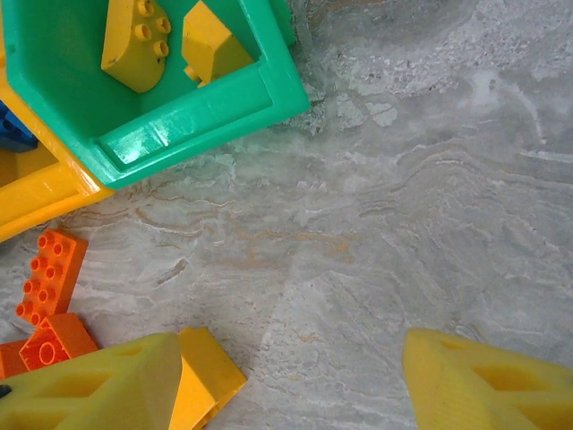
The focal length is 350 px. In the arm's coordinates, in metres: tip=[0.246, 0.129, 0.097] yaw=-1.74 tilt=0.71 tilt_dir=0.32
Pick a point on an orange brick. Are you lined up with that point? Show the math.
Orange brick: pixel (56, 264)
Where the gripper would land if it went straight down: (355, 314)
Offset right in the picture ≈ -0.192 m
Offset up in the picture ≈ 0.028 m
Picture right, in the arm's axes = (cos(yaw), sin(yaw)) = (cos(-1.74), sin(-1.74)) = (-0.168, -0.986)
Picture up, in the arm's axes = (-sin(yaw), cos(yaw)) = (0.986, -0.168)
Move = offset right × picture right + offset up × picture up = -0.192 × (-0.168, -0.986) + 0.028 × (0.986, -0.168) = (0.060, 0.185) m
New position = tip + move = (0.246, 0.129) + (0.060, 0.185) = (0.306, 0.314) m
Distance to move = √(0.060² + 0.185²) = 0.194 m
Lined up (within 0.02 m)? 0.194 ≥ 0.02, so no
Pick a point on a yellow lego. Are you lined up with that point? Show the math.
Yellow lego: pixel (138, 27)
Where the gripper would land if it went straight down: (355, 314)
Offset right in the picture ≈ -0.110 m
Offset up in the picture ≈ 0.161 m
Picture right, in the arm's axes = (cos(yaw), sin(yaw)) = (cos(-1.74), sin(-1.74)) = (-0.168, -0.986)
Picture up, in the arm's axes = (-sin(yaw), cos(yaw)) = (0.986, -0.168)
Move = offset right × picture right + offset up × picture up = -0.110 × (-0.168, -0.986) + 0.161 × (0.986, -0.168) = (0.177, 0.081) m
New position = tip + move = (0.246, 0.129) + (0.177, 0.081) = (0.423, 0.210) m
Distance to move = √(0.177² + 0.081²) = 0.195 m
Lined up (within 0.02 m)? 0.195 ≥ 0.02, so no
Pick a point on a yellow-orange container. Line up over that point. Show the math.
Yellow-orange container: pixel (45, 183)
Where the gripper would land if it went straight down: (355, 314)
Offset right in the picture ≈ -0.163 m
Offset up in the picture ≈ 0.073 m
Picture right, in the arm's axes = (cos(yaw), sin(yaw)) = (cos(-1.74), sin(-1.74)) = (-0.168, -0.986)
Picture up, in the arm's axes = (-sin(yaw), cos(yaw)) = (0.986, -0.168)
Move = offset right × picture right + offset up × picture up = -0.163 × (-0.168, -0.986) + 0.073 × (0.986, -0.168) = (0.099, 0.148) m
New position = tip + move = (0.246, 0.129) + (0.099, 0.148) = (0.345, 0.277) m
Distance to move = √(0.099² + 0.148²) = 0.178 m
Already lined up (within 0.02 m)? 0.178 ≥ 0.02, so no
